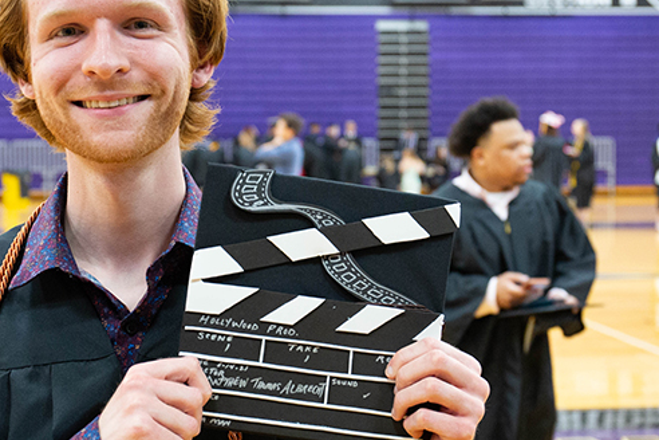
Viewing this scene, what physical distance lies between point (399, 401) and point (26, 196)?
17541 mm

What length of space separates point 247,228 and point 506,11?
22.5 meters

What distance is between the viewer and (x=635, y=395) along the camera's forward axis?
775cm

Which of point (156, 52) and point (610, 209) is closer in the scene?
point (156, 52)

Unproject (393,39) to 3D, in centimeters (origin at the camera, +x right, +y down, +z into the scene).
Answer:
(142, -407, 2307)

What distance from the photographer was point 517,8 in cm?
2235

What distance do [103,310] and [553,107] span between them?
23.2m

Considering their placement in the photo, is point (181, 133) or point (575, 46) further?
point (575, 46)

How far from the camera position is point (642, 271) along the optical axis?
13.6 metres

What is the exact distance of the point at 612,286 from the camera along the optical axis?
12451mm

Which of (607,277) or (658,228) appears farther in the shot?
(658,228)

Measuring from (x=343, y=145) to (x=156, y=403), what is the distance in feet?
58.1

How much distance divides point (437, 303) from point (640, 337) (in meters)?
8.82

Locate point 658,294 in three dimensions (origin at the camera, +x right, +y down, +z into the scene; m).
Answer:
(3.80, 0.86, 11.97)

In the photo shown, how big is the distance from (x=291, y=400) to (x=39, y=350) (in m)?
0.38

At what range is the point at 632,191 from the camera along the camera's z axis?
2462 cm

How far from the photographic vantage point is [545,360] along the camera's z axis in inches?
181

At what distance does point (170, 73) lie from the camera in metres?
1.47

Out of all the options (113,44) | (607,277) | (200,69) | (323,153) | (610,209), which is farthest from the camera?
(610,209)

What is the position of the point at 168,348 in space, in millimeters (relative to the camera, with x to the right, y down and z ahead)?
(-235, 186, 1460)

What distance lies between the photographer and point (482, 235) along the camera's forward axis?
4.65 metres

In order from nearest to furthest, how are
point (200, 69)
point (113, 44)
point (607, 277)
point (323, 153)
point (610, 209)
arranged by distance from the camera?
point (113, 44) < point (200, 69) < point (607, 277) < point (323, 153) < point (610, 209)

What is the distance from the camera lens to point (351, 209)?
56.2 inches
